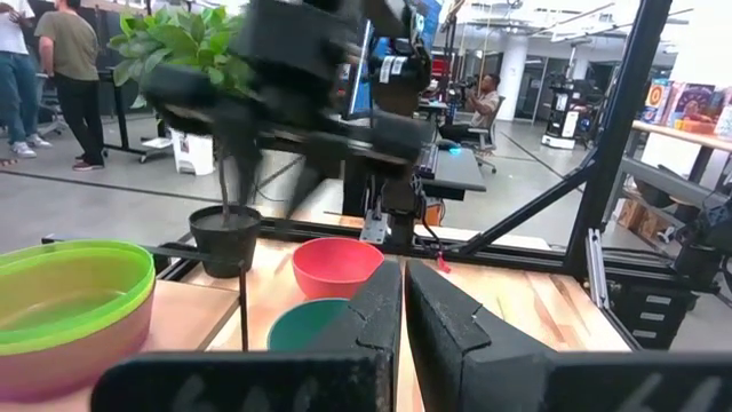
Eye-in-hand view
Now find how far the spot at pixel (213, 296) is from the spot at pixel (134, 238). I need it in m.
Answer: 2.67 m
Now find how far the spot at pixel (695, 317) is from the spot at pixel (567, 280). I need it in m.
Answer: 2.12 m
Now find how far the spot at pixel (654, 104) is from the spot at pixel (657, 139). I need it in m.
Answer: 0.27 m
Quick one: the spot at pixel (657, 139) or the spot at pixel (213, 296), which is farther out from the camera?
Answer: the spot at pixel (657, 139)
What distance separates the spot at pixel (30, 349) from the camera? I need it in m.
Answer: 0.21 m
